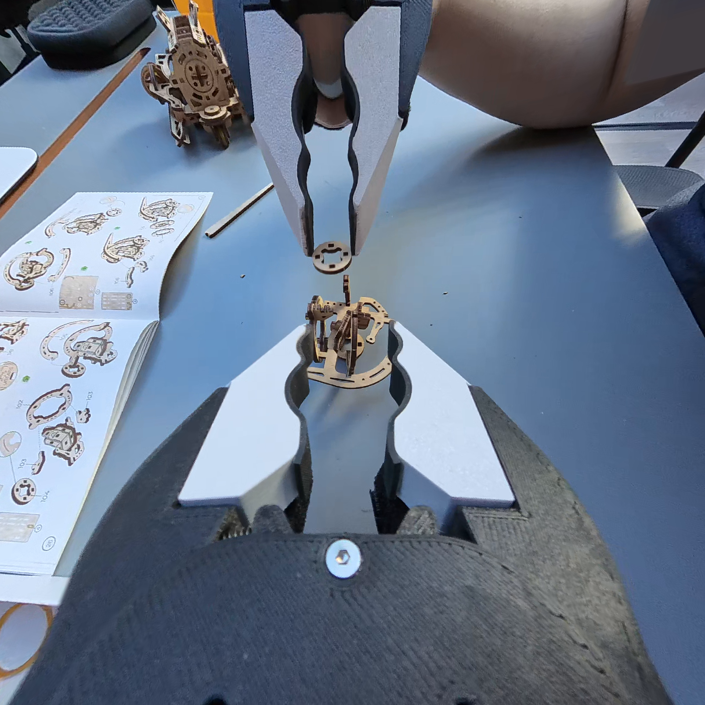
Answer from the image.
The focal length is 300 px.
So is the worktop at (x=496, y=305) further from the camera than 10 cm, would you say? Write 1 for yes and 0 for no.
1
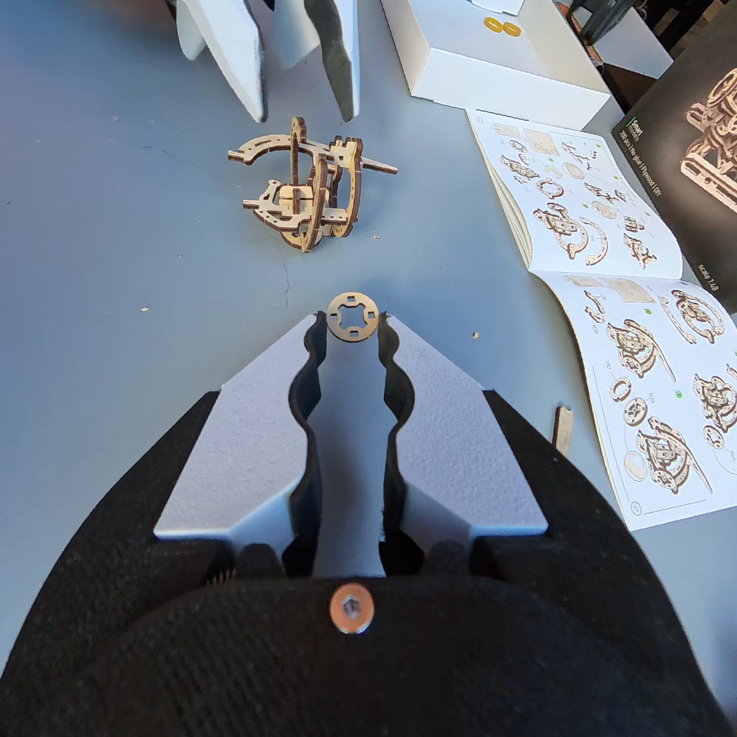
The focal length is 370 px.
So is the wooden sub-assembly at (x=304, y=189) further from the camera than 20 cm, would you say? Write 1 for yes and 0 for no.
0
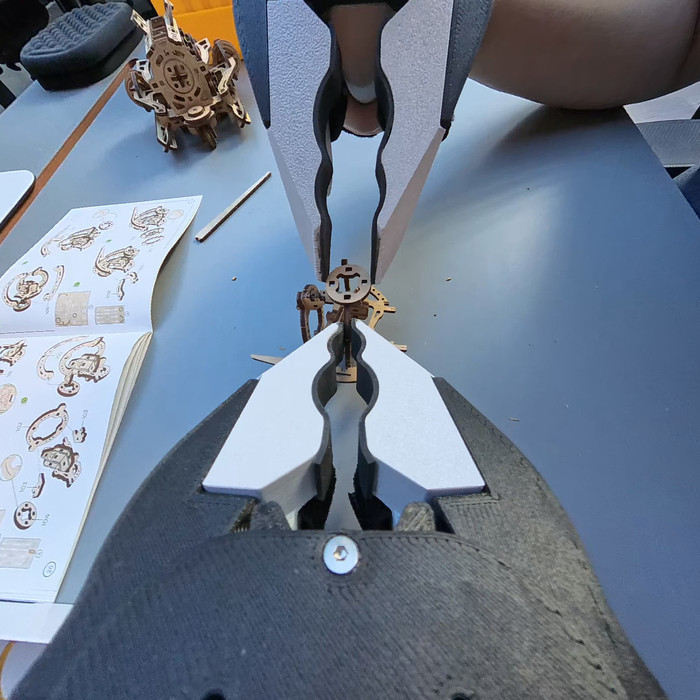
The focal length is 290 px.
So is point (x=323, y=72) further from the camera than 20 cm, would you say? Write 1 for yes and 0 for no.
0
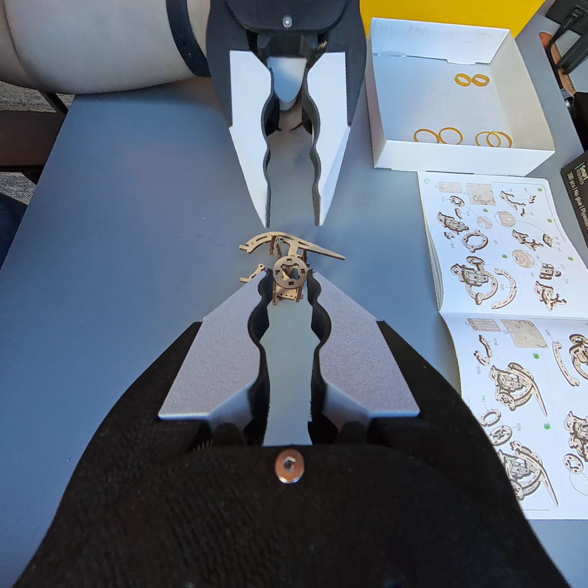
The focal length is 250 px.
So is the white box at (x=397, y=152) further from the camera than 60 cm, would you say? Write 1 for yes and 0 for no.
0
